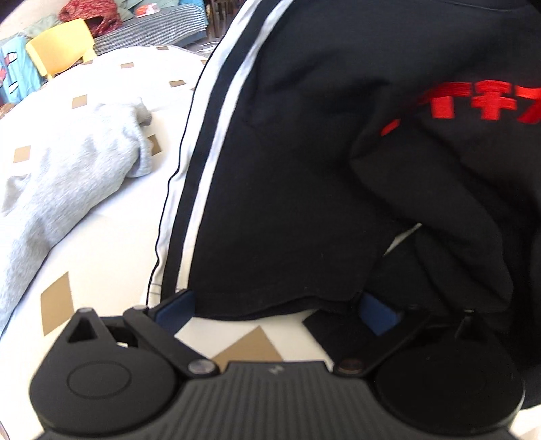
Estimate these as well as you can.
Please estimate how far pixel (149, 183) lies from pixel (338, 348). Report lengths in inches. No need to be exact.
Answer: Around 8 in
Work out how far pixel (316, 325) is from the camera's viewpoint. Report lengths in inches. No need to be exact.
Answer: Around 6 in
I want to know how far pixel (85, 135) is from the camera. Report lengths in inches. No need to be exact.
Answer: Around 8 in
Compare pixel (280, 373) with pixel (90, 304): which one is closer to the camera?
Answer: Pixel (280, 373)
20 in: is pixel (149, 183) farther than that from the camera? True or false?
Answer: False
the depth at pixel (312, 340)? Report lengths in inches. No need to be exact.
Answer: Around 6 in
